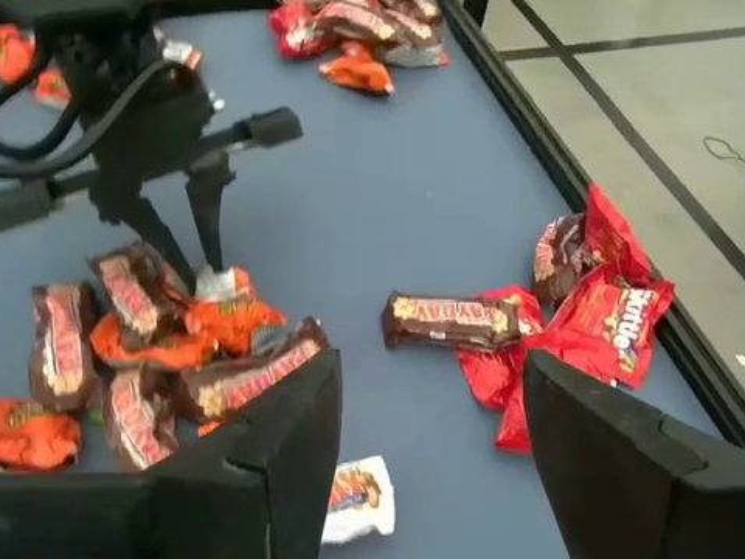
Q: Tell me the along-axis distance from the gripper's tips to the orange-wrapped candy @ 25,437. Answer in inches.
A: About 4.9 in
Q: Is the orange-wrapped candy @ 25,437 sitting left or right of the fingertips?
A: Left
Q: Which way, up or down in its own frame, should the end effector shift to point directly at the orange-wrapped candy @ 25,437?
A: Down
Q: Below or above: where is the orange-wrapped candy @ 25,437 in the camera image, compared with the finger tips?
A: Below
